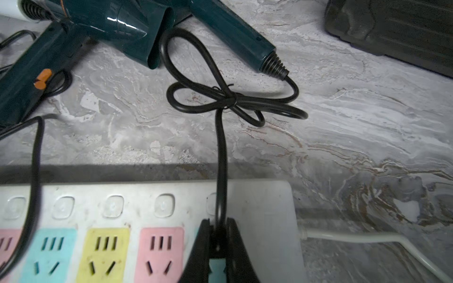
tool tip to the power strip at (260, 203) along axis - 2.9 cm.
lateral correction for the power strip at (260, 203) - Right.
